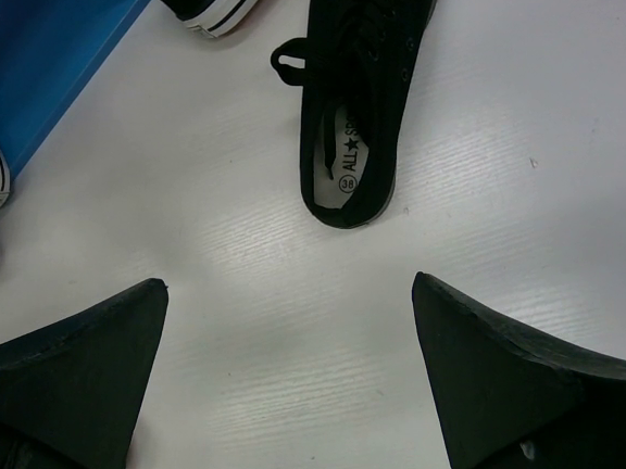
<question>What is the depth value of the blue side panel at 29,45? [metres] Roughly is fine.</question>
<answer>About 0.37 metres.</answer>
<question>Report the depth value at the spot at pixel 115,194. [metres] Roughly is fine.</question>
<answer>That's 0.36 metres.</answer>
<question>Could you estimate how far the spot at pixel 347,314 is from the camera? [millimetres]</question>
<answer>It's roughly 325 millimetres from the lens.</answer>
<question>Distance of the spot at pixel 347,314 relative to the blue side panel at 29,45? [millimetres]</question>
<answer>They're about 360 millimetres apart.</answer>
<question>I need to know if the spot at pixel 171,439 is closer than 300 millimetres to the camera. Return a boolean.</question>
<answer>False</answer>
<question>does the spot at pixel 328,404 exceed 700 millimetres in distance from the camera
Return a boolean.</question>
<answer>False</answer>
